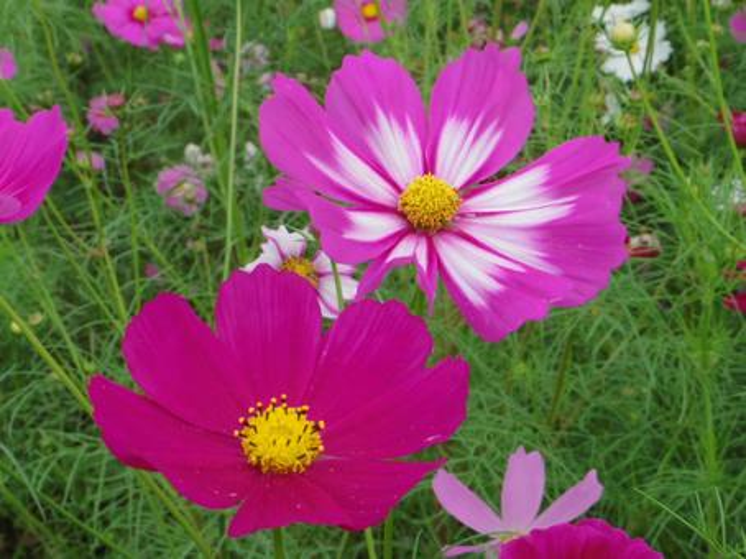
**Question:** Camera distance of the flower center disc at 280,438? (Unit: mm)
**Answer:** Estimated at 329 millimeters.

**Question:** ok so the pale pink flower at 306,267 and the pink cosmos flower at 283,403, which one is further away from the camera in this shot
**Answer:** The pale pink flower, I'd say.

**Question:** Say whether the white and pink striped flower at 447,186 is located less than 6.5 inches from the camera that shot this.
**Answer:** No

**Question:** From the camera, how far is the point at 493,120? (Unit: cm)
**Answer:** 38.1 centimeters, roughly.

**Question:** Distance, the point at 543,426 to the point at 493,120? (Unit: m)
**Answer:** About 0.137 meters apart.

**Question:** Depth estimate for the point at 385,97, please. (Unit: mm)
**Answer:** Its depth is about 377 millimeters.

